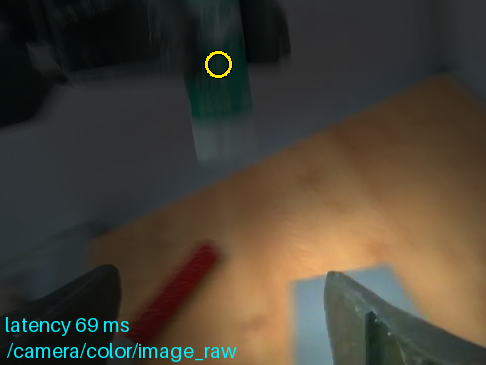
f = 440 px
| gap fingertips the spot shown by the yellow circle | 3 inches |
